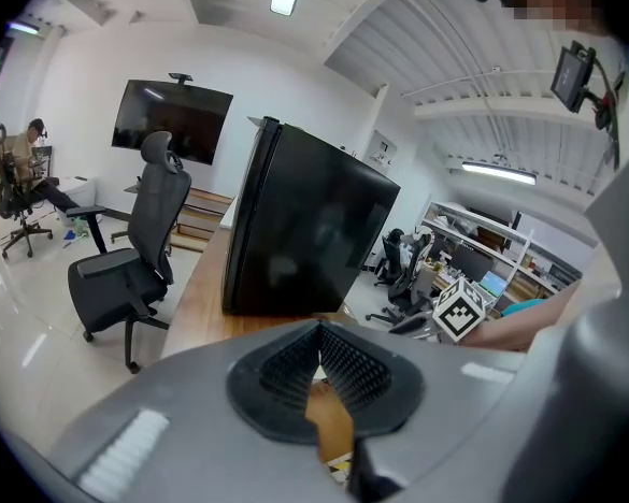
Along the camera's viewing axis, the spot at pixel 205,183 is one hundred fifty-seven centimetres out.
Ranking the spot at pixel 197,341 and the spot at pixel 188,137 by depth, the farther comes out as the spot at pixel 188,137.
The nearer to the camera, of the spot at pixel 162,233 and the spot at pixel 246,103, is the spot at pixel 162,233.
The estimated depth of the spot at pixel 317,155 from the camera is twenty-nine centimetres.
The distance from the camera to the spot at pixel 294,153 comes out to twenty-seven centimetres.
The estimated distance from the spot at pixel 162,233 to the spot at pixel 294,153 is seventy-two centimetres.
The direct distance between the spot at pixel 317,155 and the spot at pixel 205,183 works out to one hundred eighty-nine centimetres.
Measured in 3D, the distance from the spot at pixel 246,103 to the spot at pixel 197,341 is two hundred twelve centimetres.
